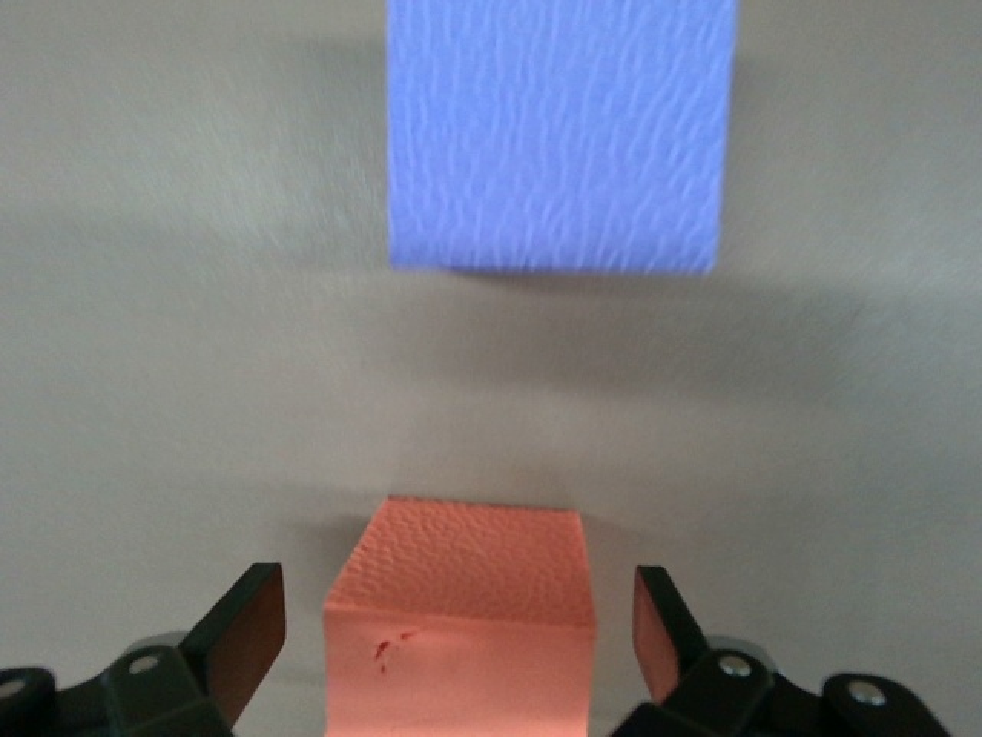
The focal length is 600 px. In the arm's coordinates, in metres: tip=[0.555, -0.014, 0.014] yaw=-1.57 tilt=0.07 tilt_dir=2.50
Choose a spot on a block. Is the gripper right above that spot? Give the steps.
Block: pixel (462, 622)
Going straight down, the gripper lands at: (458, 600)
Offset right in the image ≈ 0.005 m
Offset up in the image ≈ 0.019 m, after correcting for the viewing angle (in raw pixels, the point is below the landing spot)
Image right, in the arm's axes = (cos(yaw), sin(yaw)) = (cos(-1.57), sin(-1.57)) = (0.001, -1.000)
Image up, in the arm's axes = (-sin(yaw), cos(yaw)) = (1.000, 0.001)
Move = offset right × image right + offset up × image up = 0.005 × (0.001, -1.000) + 0.019 × (1.000, 0.001) = (0.019, -0.005) m
Goal = tip + move = (0.555, -0.014) + (0.019, -0.005) = (0.574, -0.019) m
Distance to move = √(0.019² + (-0.005)²) = 0.01965 m
Lined up (within 0.02 m)? 0.01965 < 0.02, so yes
